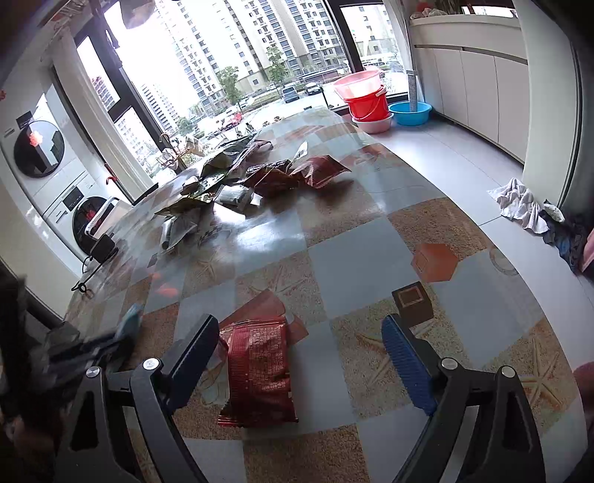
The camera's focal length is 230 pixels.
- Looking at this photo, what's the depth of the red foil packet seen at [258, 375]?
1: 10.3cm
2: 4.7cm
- 1
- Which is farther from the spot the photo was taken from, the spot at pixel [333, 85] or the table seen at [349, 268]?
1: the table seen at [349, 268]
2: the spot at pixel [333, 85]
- 2
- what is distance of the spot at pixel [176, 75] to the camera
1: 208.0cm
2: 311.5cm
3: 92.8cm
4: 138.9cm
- 4
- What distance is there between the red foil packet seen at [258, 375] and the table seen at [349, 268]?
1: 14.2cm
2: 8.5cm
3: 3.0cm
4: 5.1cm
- 2
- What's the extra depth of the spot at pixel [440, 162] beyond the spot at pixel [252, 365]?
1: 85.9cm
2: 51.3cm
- 1
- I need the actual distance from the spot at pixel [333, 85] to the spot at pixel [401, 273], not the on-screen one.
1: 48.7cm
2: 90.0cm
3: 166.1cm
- 3
